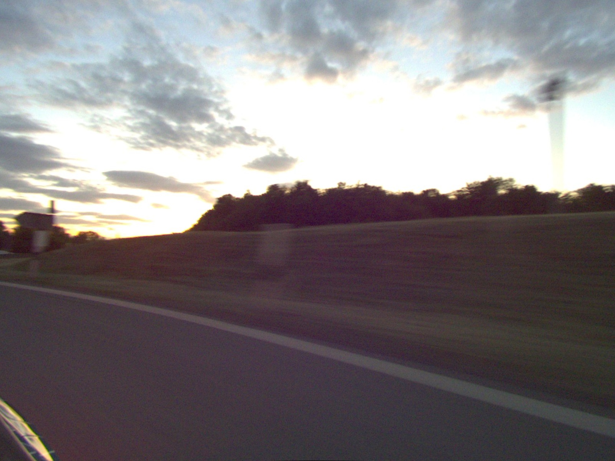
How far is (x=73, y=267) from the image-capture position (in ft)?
51.8

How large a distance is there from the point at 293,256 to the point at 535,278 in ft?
21.3

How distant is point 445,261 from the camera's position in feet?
30.2

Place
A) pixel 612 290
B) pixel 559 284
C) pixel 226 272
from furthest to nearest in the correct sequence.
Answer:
pixel 226 272 > pixel 559 284 > pixel 612 290

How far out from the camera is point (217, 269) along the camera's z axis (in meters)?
12.1

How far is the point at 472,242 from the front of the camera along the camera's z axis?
9662mm

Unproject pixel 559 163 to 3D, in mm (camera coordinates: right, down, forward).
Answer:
(14024, -3650, 20877)

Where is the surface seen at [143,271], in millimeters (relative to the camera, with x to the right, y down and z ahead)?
(-5663, 1359, 13436)

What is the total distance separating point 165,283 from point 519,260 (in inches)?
372

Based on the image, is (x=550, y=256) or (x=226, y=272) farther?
(x=226, y=272)

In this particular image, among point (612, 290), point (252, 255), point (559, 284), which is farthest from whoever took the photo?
point (252, 255)

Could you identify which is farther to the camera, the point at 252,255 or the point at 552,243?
the point at 252,255

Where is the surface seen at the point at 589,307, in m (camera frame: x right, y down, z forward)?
(4.55, 1.22, 6.04)

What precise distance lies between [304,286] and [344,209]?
64.6m

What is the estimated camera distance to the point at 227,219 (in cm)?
7689

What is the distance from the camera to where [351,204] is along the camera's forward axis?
75482 millimetres

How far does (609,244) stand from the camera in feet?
25.8

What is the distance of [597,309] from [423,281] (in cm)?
320

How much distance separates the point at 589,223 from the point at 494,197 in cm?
7443

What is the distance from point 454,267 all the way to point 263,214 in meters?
69.3

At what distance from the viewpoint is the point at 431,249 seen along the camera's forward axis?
390 inches

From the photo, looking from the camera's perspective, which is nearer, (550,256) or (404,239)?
(550,256)

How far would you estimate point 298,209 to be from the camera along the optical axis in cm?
7614
